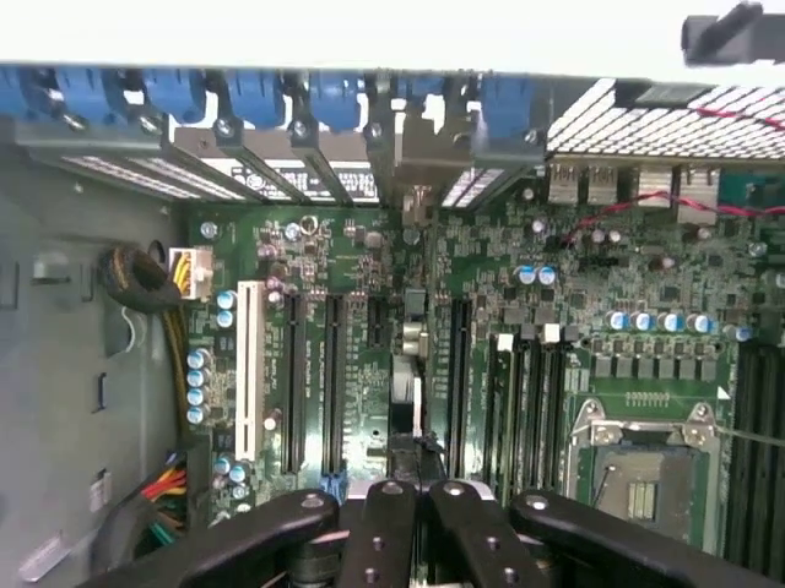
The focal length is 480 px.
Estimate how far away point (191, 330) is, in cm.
23.9
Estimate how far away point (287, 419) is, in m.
0.240
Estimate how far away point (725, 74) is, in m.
0.087
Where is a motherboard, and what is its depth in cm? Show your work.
Pixel: (555, 330)
Endpoints: (191, 329), (738, 366)
Size in pixels = sqrt((738 - 191)**2 + (366 - 329)**2) = 548 px
Real size ~ 27.3 cm
Distance from the camera = focal length * real size / size in pixels = 480 * 27.3 / 548 = 23.9 cm
